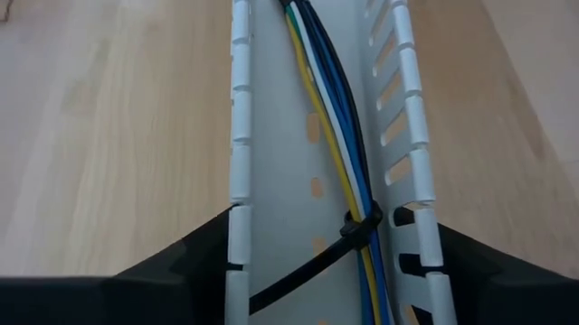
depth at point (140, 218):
166 mm.
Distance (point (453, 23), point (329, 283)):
176 mm.
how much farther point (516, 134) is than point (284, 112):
35 mm.
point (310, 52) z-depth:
110 mm.
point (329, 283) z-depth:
104 mm.
